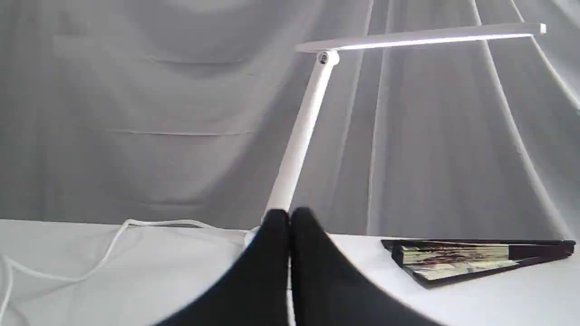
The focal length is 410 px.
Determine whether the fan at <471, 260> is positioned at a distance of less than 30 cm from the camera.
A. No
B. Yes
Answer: A.
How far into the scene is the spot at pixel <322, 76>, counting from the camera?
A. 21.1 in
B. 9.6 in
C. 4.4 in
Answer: A.
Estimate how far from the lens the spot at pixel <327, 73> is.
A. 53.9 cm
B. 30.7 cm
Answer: A.
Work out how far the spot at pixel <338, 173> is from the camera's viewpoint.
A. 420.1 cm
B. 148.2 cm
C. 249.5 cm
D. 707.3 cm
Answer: B.
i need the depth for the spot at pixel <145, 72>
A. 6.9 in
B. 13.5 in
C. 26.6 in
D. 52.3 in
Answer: D.
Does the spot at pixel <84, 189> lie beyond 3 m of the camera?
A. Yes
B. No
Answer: B.
